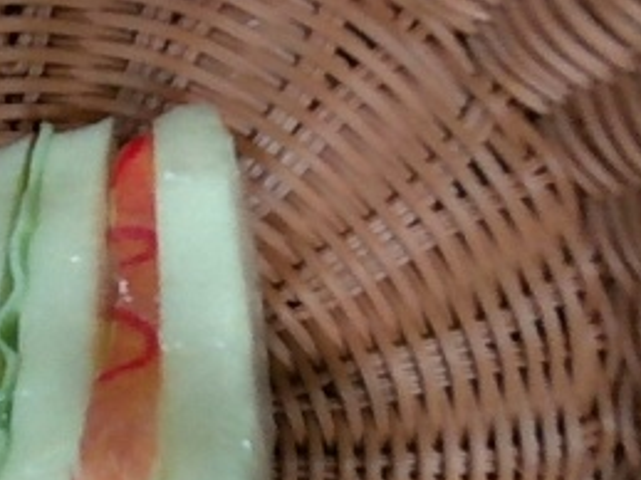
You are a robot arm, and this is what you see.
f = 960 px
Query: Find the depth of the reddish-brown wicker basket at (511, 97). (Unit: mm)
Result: 169 mm
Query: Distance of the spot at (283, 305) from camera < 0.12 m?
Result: no
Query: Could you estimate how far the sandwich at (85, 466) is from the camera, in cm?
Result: 12 cm
